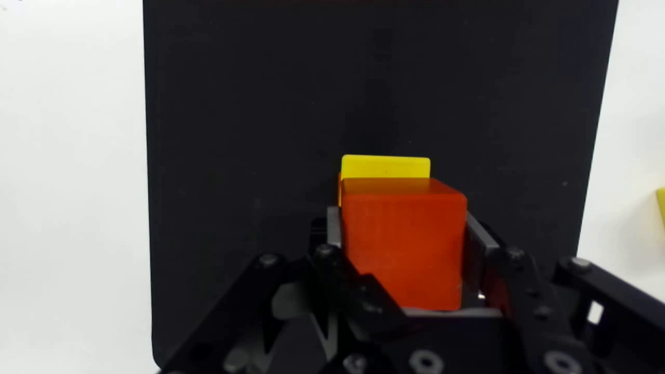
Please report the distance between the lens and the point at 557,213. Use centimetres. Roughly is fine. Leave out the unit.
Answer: 32
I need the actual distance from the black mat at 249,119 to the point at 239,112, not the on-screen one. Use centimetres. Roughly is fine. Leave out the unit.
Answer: 1
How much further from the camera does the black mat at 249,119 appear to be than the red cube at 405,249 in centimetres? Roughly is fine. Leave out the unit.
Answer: 16
